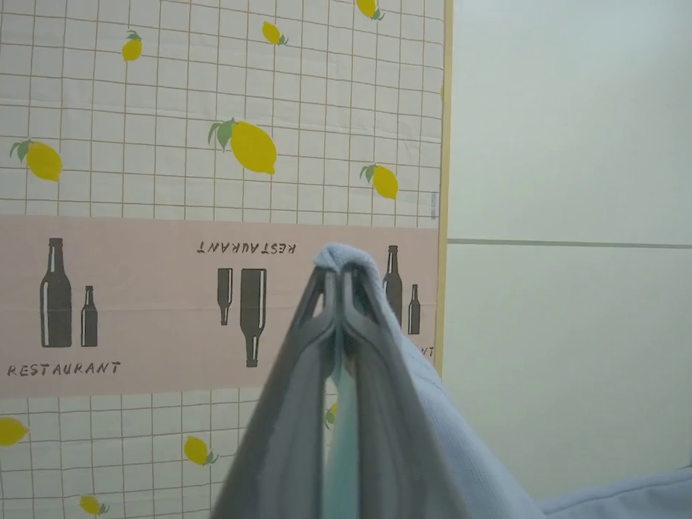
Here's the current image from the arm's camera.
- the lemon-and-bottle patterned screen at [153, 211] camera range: 24 in
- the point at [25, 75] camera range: 21 in
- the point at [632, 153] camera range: 33 in
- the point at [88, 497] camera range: 24 in
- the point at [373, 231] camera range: 27 in
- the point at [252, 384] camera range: 26 in
